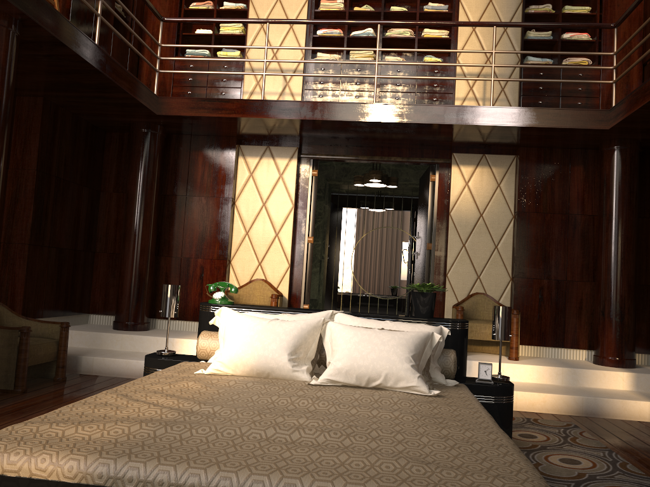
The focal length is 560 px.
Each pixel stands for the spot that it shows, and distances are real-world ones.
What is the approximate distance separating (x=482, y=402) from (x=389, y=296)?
444 cm

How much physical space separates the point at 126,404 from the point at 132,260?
3509 millimetres

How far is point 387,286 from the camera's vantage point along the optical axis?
7.26 meters

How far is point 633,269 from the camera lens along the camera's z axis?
186 inches

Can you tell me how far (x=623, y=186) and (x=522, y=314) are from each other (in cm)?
140

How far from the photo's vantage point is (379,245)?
7314mm

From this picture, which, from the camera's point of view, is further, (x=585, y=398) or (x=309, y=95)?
(x=309, y=95)

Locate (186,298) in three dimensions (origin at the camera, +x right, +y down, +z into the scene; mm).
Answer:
(-1344, 532, 5457)

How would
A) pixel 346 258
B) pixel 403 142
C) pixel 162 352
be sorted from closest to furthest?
pixel 162 352 < pixel 403 142 < pixel 346 258

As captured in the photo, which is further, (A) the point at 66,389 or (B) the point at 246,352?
(A) the point at 66,389

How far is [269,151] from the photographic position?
5.58 meters

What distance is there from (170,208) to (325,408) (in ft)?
13.1

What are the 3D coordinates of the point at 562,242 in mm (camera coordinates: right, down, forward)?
(2164, -9, 5137)

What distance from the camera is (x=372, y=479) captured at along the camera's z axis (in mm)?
1292

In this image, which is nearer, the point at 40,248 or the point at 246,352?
the point at 246,352

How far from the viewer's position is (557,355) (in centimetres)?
509

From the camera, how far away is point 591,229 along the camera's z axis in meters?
5.12

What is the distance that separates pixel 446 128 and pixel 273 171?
1743 millimetres

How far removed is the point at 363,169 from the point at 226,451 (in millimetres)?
5881

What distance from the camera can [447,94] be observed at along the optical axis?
5.50m

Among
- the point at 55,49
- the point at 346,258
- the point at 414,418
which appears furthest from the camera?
the point at 346,258

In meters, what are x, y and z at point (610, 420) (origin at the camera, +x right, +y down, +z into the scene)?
(1.98, 1.23, 3.89)

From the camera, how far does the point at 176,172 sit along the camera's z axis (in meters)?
5.56
